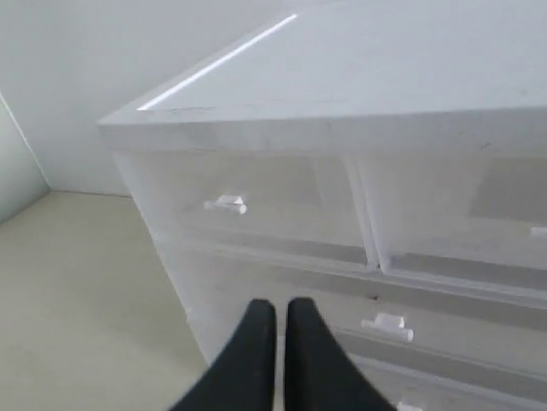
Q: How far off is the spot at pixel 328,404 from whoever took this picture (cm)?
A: 7.5 cm or so.
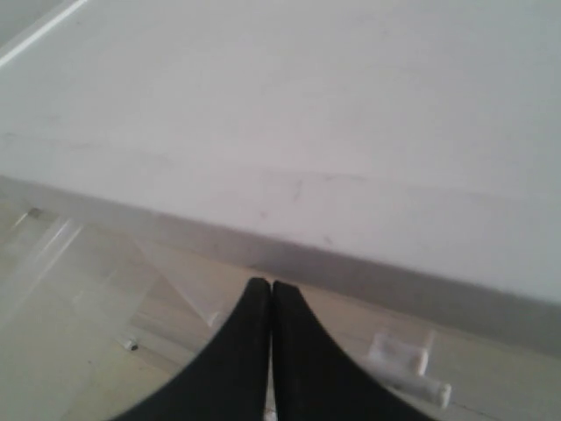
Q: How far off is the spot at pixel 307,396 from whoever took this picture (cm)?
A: 6.5 cm or so.
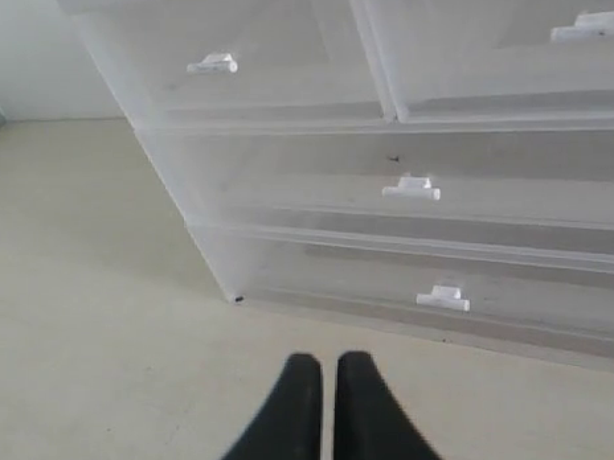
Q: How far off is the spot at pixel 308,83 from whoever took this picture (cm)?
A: 30.9 cm or so.
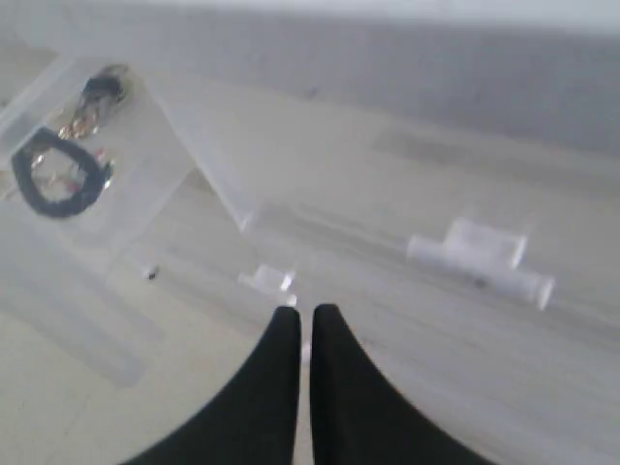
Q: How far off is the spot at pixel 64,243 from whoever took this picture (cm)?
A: 42.6 cm or so.
